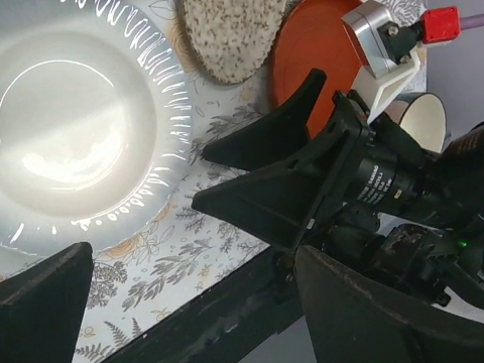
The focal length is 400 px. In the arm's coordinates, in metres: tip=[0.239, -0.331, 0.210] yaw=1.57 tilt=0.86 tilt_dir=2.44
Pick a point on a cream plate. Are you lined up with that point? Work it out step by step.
Cream plate: pixel (235, 0)
Going straight down, the gripper lands at: (51, 179)
Error right in the image ~ 0.167 m
Error up in the image ~ 0.140 m
Image right, in the arm's axes = (cos(yaw), sin(yaw)) = (cos(1.57), sin(1.57)) = (0.001, 1.000)
Image up, in the arm's axes = (-sin(yaw), cos(yaw)) = (-1.000, 0.001)
Move = error right * image right + error up * image up = 0.167 * (0.001, 1.000) + 0.140 * (-1.000, 0.001) = (-0.140, 0.167) m
Goal = tip + move = (0.239, -0.331) + (-0.140, 0.167) = (0.099, -0.164) m
Length of the move = sqrt((-0.140)**2 + 0.167**2) = 0.218 m
Lined up (within 0.02 m)? 0.218 >= 0.02, so no
